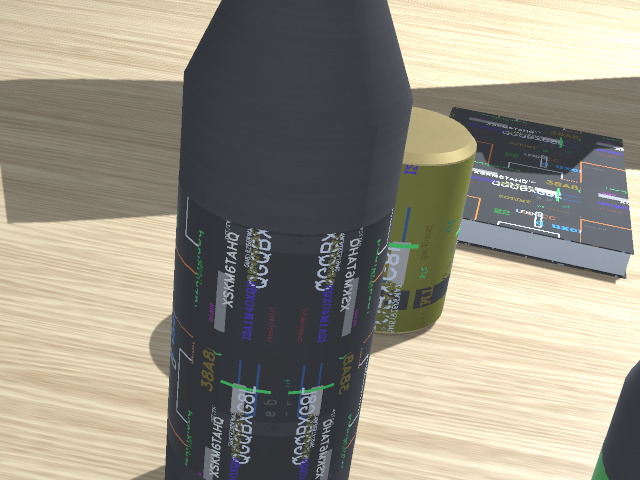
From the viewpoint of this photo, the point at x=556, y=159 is 725 mm away.
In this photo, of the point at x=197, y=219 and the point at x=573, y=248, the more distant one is the point at x=573, y=248.
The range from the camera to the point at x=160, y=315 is 514 mm.
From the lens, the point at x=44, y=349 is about 476 mm away.
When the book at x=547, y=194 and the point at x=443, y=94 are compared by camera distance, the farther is the point at x=443, y=94.
